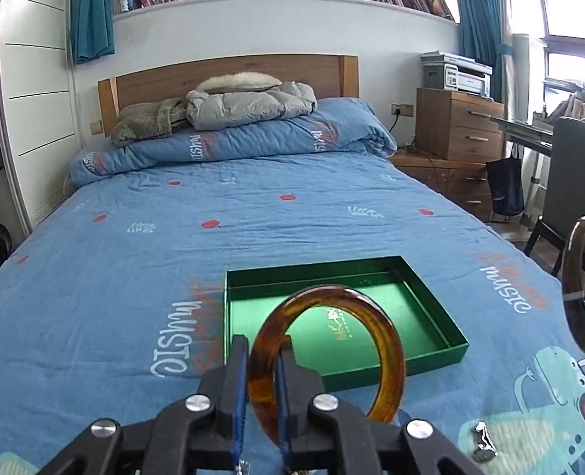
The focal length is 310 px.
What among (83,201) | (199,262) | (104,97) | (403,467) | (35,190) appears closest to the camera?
(403,467)

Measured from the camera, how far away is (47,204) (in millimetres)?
1247

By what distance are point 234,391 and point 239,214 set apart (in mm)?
704

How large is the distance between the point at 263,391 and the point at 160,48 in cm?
197.4

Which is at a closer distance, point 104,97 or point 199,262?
point 199,262

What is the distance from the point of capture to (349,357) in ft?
1.180

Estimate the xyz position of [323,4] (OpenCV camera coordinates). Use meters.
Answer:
(0.230, -1.455, 1.511)

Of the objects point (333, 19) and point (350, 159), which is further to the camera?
point (333, 19)

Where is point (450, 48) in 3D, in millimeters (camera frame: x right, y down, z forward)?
(1177, -1380, 1710)

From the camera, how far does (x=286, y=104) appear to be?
1.322m

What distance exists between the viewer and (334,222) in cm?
72.9

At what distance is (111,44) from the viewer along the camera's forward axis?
4.349ft

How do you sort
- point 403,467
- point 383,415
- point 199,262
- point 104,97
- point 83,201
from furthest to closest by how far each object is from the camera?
point 104,97 → point 83,201 → point 199,262 → point 383,415 → point 403,467

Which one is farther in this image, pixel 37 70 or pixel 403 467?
pixel 37 70

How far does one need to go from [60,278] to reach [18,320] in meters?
0.144

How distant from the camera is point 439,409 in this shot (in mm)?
282

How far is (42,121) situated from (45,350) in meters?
1.507

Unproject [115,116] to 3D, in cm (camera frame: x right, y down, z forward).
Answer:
(-104.5, -75.9, 154.1)

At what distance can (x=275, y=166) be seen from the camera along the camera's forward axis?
119.8 cm

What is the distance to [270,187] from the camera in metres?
0.953

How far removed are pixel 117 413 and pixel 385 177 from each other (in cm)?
108.3

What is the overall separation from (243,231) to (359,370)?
0.446 metres

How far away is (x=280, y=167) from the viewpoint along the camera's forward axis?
1.179 metres
